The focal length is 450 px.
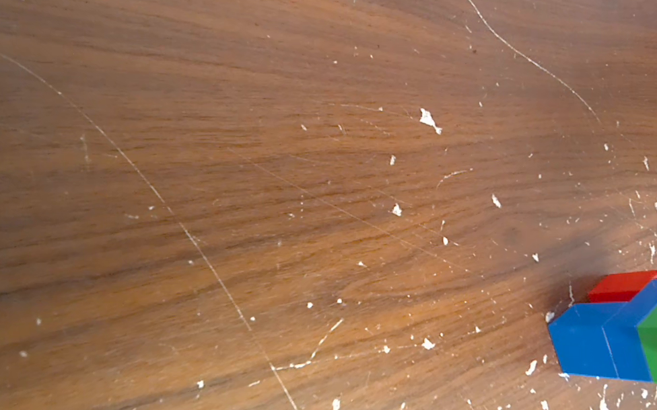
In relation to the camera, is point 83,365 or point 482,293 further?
point 482,293

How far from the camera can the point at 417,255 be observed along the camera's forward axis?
229mm

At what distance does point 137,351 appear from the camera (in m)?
0.173

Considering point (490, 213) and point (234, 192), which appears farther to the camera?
point (490, 213)

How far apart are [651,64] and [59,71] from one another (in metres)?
0.426

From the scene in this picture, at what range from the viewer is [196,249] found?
18.7cm

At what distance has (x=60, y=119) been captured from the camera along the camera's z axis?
17.6 cm

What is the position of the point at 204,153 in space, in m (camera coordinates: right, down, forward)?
(-0.047, -0.018, 0.194)

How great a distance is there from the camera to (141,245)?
179 mm

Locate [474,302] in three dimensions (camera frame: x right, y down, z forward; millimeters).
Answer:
(82, 52, 240)

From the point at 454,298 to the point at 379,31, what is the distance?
13.9cm

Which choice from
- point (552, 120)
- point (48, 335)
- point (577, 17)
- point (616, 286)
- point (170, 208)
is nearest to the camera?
point (48, 335)

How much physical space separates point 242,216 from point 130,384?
69mm

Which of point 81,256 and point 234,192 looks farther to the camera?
point 234,192

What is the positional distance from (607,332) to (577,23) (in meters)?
0.219

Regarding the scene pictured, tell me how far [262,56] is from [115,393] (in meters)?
0.137

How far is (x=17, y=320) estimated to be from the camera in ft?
0.530

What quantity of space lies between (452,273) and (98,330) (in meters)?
0.160

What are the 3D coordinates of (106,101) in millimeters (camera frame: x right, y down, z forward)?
(-78, -34, 183)

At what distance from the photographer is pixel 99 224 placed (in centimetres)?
17.5

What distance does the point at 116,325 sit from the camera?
0.564ft

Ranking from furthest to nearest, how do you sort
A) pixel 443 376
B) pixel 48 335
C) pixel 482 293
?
pixel 482 293
pixel 443 376
pixel 48 335

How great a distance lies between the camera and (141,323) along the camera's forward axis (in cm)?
17.5
